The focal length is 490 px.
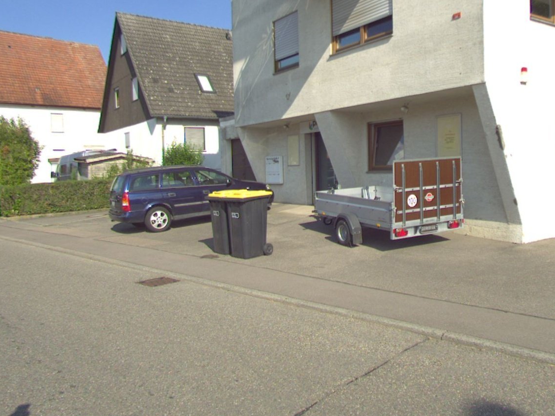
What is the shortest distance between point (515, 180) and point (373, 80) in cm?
337

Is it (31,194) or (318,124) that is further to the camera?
(31,194)

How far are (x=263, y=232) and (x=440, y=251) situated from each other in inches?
117

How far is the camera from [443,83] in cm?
816

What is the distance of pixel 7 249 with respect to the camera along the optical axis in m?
11.1

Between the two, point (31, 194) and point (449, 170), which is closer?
point (449, 170)

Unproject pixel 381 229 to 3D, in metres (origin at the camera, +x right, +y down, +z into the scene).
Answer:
(1.75, 0.35, 8.17)

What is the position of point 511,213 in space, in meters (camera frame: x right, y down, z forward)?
(4.07, 0.10, 8.27)

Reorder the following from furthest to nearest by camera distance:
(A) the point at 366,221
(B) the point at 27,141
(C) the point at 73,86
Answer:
(C) the point at 73,86 > (B) the point at 27,141 > (A) the point at 366,221

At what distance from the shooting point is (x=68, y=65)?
4211cm

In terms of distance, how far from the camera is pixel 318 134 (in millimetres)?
13638

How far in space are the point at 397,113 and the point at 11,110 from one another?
34445 mm

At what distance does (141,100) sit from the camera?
25.6m

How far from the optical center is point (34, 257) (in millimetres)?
9788

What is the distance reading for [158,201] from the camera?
11.8 metres

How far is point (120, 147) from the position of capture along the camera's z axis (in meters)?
29.4

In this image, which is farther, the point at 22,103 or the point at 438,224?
the point at 22,103

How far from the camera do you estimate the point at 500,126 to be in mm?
7679

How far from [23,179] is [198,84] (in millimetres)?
9676

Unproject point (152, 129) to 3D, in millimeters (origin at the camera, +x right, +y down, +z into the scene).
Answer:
(-6067, -3753, 24343)

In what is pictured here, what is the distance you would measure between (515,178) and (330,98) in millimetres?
4498

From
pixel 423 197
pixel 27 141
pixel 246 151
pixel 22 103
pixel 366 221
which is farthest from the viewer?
pixel 22 103

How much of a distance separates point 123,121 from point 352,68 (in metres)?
21.4
